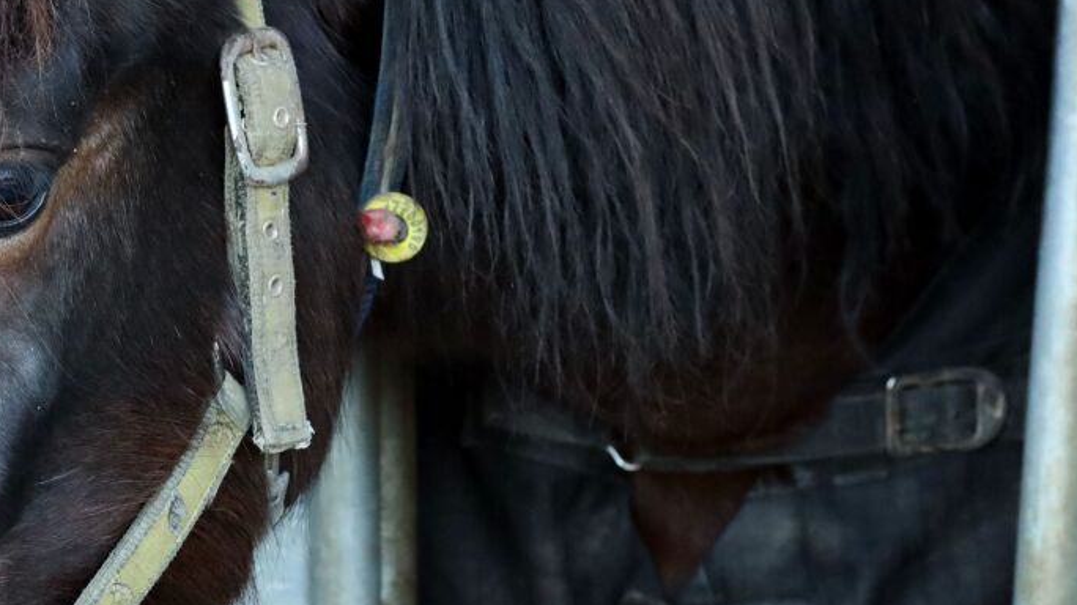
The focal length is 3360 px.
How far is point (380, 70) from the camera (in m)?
1.260
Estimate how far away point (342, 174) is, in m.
1.260
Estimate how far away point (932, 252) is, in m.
1.581
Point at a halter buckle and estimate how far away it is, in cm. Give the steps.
Position in the image: (265, 107)
Edge pixels: (252, 32), (274, 185)
Apparent size = sqrt((274 - 252)**2 + (185 - 32)**2) = 155 px
Actual size ~ 5.5 cm
Distance = focal length * actual size / apparent size = 3360 * 5.5 / 155 = 119.2 cm
